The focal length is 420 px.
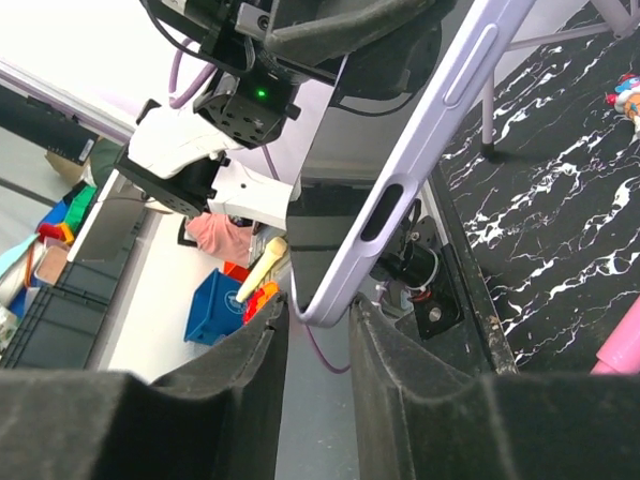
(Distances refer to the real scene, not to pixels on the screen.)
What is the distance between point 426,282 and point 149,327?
7.258 feet

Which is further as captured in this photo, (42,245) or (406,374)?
(42,245)

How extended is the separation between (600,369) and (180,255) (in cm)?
280.4

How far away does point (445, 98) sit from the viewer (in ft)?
0.297

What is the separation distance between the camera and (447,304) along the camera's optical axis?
0.560 m

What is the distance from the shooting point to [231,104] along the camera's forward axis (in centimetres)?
29.5

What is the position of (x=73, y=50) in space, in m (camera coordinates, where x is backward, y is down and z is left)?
(-0.683, -0.308, 0.401)

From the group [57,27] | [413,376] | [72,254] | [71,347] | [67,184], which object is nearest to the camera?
[413,376]

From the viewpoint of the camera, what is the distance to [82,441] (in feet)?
0.101

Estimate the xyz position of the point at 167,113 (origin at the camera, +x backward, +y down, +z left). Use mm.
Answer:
(-408, -123, 147)

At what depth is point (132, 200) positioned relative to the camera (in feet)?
3.256

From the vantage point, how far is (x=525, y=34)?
2.179 ft

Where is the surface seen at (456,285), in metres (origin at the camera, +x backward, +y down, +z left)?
(-0.567, 0.062, -0.184)

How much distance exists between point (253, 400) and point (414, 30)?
0.112 m

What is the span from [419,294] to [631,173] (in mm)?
291

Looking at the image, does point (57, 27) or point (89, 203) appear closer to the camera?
point (57, 27)

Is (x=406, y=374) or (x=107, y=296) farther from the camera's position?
(x=107, y=296)

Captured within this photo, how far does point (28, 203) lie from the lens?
276.6 centimetres

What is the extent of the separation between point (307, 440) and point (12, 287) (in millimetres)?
2065

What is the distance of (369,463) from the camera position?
0.085m

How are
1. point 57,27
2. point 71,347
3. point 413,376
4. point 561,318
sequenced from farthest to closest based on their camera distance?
1. point 71,347
2. point 57,27
3. point 561,318
4. point 413,376

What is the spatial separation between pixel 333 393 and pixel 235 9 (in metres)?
0.592

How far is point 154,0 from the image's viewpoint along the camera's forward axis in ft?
0.773
